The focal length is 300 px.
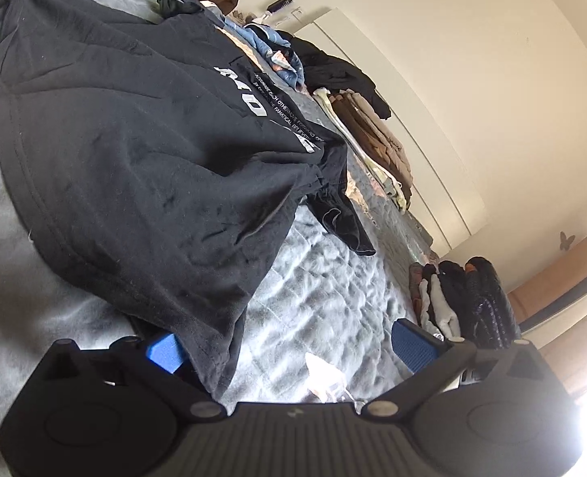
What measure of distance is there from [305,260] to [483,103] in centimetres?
191.0

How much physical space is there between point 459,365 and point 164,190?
0.686 feet

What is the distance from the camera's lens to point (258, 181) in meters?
0.298

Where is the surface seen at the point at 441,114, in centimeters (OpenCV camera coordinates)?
(92.6, -78.9, 162.8)

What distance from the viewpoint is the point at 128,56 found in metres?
0.214

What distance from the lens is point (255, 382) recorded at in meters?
0.188

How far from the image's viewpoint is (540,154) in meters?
1.480

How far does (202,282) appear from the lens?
19.1cm

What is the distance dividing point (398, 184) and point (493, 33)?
139.9cm

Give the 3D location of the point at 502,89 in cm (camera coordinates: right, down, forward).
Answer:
(137.7, -100.2, 145.7)

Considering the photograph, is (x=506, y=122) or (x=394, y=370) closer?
(x=394, y=370)

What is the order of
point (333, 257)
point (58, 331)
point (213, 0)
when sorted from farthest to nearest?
1. point (213, 0)
2. point (333, 257)
3. point (58, 331)

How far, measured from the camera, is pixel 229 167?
280mm

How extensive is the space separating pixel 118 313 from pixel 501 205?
2123 millimetres

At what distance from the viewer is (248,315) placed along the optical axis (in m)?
0.222

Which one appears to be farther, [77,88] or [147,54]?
[147,54]

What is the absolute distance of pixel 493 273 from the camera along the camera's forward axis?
59.9 centimetres

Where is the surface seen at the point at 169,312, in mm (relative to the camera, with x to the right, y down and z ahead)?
(-67, 39, 149)

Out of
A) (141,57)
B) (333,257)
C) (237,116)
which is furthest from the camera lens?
(333,257)

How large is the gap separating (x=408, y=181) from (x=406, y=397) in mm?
1653

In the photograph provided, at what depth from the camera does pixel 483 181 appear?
1652 mm

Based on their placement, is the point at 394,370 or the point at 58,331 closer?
the point at 58,331

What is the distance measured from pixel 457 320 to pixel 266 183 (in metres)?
0.499
